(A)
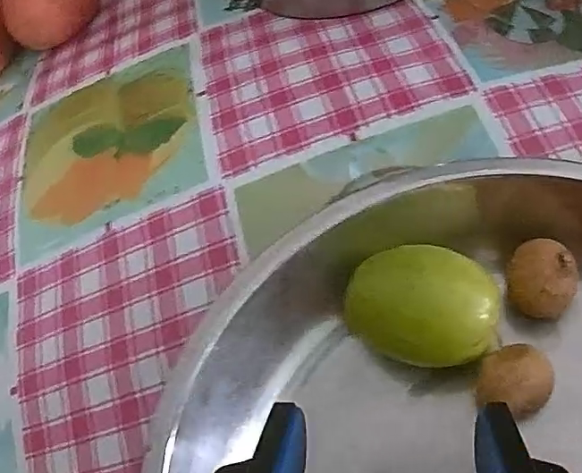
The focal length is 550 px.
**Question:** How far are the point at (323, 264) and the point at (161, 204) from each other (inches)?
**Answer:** approximately 3.9in

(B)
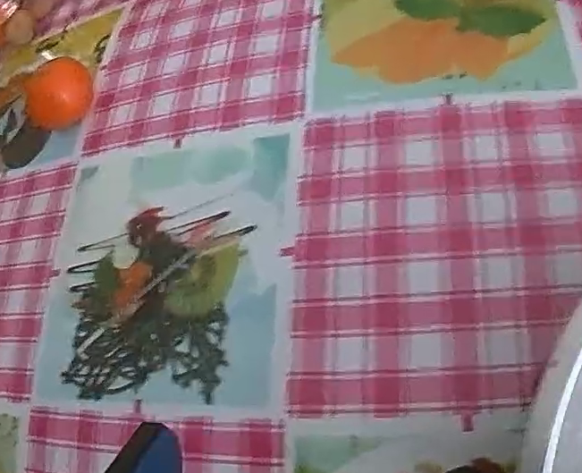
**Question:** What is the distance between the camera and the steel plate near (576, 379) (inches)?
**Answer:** approximately 4.9in

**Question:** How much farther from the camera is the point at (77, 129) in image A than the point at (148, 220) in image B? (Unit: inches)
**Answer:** 2.3in

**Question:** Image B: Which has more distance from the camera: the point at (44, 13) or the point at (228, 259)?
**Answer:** the point at (44, 13)

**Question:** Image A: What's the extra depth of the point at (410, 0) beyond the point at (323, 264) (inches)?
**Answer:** approximately 3.7in

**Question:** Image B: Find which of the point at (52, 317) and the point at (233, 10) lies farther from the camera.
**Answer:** the point at (233, 10)

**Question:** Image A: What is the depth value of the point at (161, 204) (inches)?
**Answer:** approximately 9.7in

